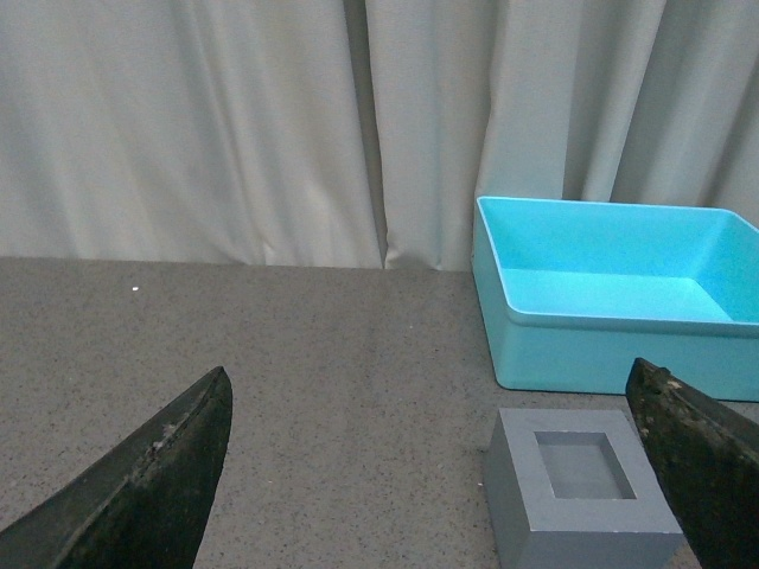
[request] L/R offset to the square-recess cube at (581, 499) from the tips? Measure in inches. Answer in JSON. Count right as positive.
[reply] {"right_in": 4.4}
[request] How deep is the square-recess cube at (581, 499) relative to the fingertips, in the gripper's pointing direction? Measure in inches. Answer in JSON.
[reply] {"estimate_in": 4.1}
